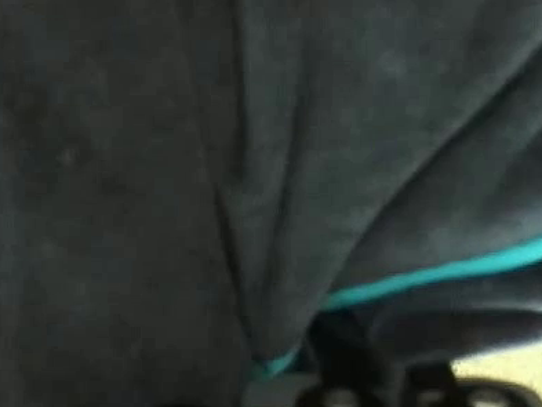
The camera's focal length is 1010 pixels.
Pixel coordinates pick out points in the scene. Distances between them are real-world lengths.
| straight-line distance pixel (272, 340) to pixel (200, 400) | 1.4 cm. |
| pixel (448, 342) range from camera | 15.4 cm. |
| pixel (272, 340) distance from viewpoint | 14.5 cm. |
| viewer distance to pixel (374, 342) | 15.1 cm. |
